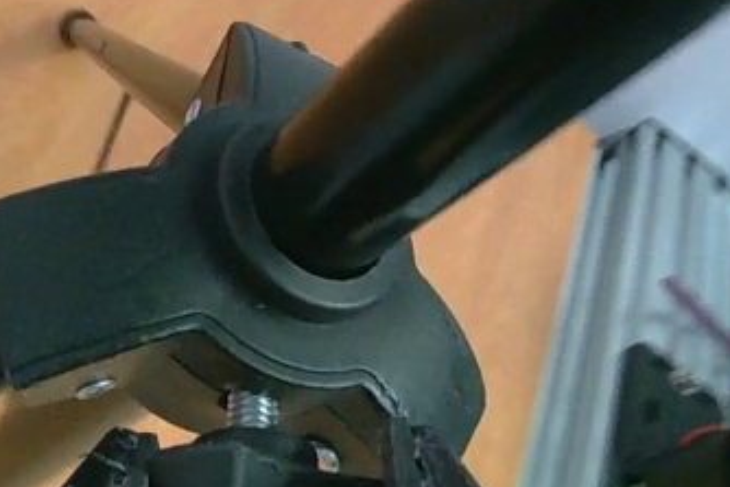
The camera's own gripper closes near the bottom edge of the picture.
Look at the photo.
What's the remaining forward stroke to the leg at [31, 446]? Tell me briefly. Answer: 0.075 m along the approach axis.
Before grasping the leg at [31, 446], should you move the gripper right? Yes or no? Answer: no
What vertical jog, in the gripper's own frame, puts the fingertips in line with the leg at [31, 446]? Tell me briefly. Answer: It's 0.068 m down in the gripper's frame.
